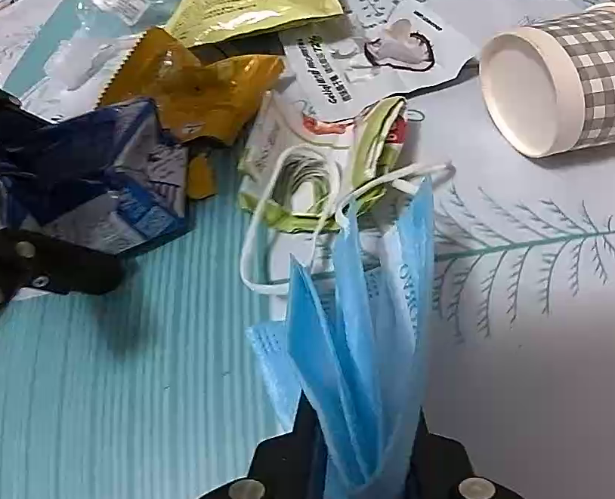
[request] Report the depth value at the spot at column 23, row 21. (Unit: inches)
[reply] 15.3 inches
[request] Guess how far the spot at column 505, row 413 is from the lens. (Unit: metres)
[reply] 0.131 metres
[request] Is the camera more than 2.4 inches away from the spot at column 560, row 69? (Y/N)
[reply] Y
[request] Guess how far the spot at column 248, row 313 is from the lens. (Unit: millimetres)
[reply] 163 millimetres
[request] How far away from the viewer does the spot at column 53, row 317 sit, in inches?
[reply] 6.9 inches
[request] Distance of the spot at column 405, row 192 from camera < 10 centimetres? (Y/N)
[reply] N
